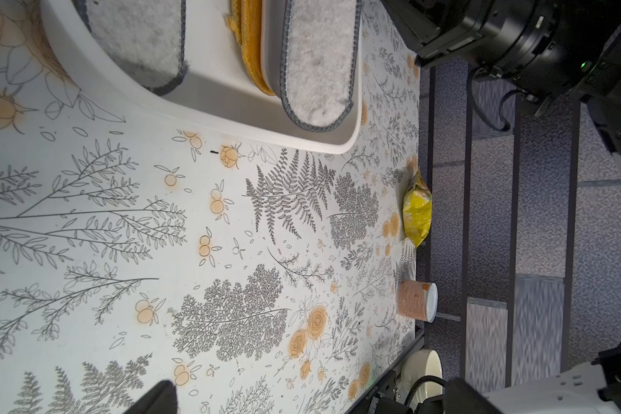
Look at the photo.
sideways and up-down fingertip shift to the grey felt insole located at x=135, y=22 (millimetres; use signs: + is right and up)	-99, +118
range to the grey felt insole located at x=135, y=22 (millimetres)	159
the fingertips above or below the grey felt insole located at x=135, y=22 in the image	below
